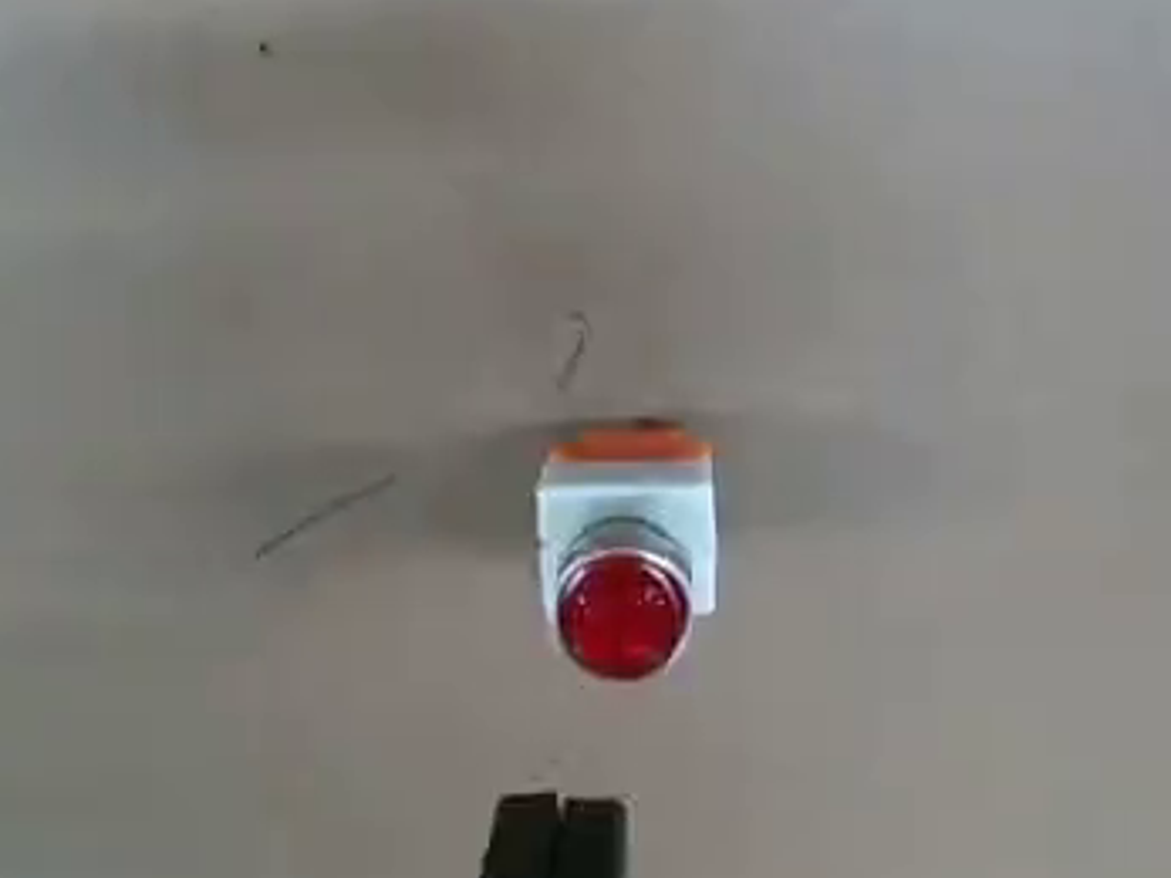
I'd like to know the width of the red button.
About 1.0 in.
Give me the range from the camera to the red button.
About 9.7 in.
